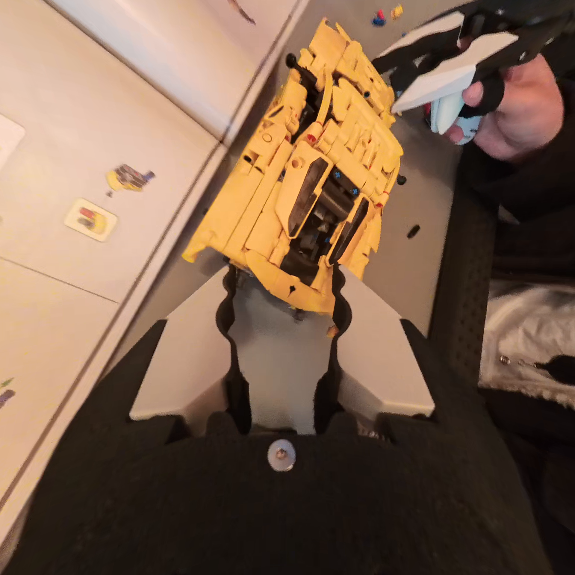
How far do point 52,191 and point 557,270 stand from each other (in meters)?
0.477

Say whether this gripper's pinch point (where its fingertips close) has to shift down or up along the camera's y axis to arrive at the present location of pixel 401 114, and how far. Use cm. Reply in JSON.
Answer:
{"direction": "up", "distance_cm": 19.5}

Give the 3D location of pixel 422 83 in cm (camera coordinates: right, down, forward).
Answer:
(11.3, -17.2, 20.3)

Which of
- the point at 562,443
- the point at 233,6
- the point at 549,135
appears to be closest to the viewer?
the point at 233,6

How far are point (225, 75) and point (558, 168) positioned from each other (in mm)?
365

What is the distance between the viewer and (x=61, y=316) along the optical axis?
12.3 cm

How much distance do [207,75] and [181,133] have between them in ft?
0.131

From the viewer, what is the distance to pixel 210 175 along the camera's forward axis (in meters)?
0.153

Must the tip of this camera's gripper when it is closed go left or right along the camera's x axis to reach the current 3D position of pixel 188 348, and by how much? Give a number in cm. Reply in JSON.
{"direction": "left", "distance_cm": 3.2}

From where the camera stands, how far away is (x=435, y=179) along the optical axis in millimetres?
333

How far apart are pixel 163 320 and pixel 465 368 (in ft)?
1.098

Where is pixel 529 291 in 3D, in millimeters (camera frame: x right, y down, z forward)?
(344, 6, 343)

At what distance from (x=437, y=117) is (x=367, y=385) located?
0.282m

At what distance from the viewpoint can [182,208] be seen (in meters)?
0.146

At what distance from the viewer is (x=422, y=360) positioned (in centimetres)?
7.5

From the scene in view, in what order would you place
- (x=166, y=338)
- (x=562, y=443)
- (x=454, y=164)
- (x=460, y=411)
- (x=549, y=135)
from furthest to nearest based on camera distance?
(x=454, y=164)
(x=549, y=135)
(x=562, y=443)
(x=166, y=338)
(x=460, y=411)

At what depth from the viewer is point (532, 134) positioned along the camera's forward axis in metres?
0.246

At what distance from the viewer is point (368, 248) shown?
0.182 meters

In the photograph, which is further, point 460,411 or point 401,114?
point 401,114

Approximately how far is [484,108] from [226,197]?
0.856ft

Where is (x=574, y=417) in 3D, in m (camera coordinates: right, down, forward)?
(0.261, 0.118, 0.219)

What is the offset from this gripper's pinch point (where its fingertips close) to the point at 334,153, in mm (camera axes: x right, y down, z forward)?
(30, -71, 2)

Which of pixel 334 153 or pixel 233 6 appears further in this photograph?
pixel 233 6

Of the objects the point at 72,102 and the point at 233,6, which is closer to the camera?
the point at 72,102

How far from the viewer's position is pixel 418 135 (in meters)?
0.321

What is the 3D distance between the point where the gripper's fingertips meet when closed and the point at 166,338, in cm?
8.8

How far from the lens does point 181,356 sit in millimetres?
76
